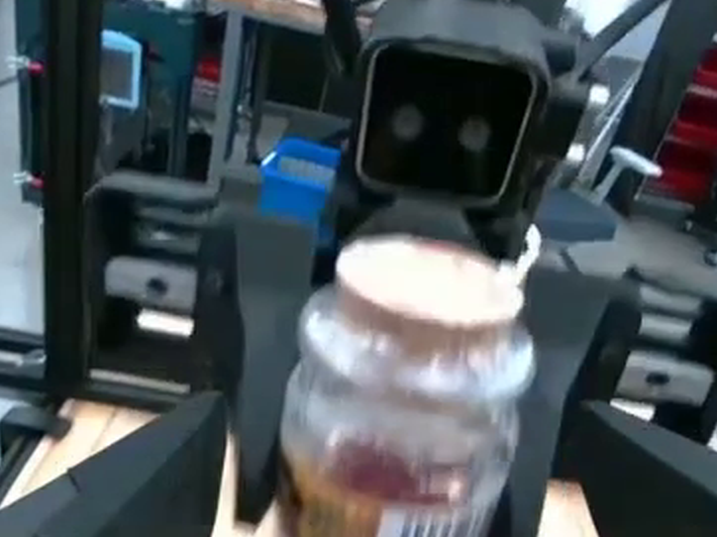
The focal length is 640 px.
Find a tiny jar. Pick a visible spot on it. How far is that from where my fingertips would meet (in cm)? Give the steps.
Where the fingertips would meet: at (406, 426), depth: about 10.9 cm
Tiny jar: at (412, 373), depth: about 8.9 cm
Forward = object depth - fingertip depth = 8.9 - 10.9 = -2.0 cm
Right of the fingertips: about -0.1 cm
Down from the fingertips: about -1.1 cm
Straight-line distance = sqrt(forward^2 + right^2 + down^2) = sqrt((-2.0)^2 + (-0.1)^2 + (-1.1)^2) = 2.3 cm
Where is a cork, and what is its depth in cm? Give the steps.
Location: (426, 292)
Edge pixels: (337, 296), (521, 296)
Size in pixels = 521 - 337 = 184 px
True size: about 2.9 cm
Distance from the camera = focal length * true size / size in pixels = 640 * 2.9 / 184 = 10.1 cm
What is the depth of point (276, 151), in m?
2.271
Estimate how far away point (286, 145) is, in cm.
235.8
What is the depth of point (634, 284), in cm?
15.6
